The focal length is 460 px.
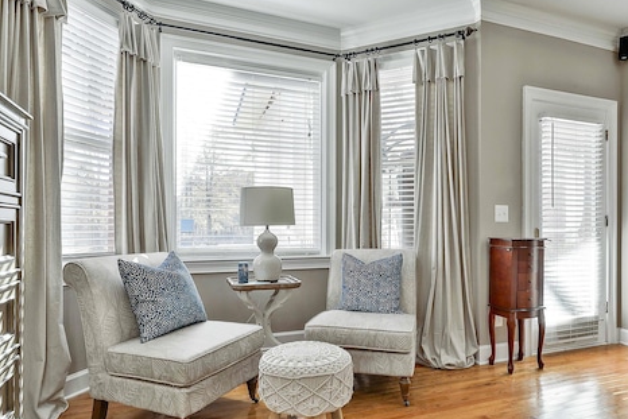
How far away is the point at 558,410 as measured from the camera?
2524 millimetres

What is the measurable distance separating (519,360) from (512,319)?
0.47m

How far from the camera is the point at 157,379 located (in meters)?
2.26

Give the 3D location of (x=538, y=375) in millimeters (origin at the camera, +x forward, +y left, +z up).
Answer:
(3133, -1605, -1185)

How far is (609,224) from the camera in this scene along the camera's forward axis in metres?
3.85

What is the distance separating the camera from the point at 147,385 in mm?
2292

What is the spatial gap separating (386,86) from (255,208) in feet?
5.34

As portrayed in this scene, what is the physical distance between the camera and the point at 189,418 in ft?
7.51

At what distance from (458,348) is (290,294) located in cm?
133

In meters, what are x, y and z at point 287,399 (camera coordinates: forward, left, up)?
(2.15, 0.12, -0.90)

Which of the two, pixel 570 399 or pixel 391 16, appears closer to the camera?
pixel 570 399

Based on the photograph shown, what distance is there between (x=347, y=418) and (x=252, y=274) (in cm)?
147

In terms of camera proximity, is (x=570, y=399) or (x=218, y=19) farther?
(x=218, y=19)

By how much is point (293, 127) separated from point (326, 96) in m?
0.41

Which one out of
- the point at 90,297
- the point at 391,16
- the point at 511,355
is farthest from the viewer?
the point at 391,16

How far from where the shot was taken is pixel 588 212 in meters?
3.80

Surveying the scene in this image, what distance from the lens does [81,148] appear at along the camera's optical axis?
3045 mm

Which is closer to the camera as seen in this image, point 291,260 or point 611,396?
point 611,396

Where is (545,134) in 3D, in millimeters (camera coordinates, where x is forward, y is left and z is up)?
(3646, -1894, 618)

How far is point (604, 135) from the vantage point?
3855 mm

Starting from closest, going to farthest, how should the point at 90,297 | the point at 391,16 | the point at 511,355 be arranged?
the point at 90,297, the point at 511,355, the point at 391,16

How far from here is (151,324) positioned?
247cm

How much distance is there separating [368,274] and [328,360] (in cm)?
103
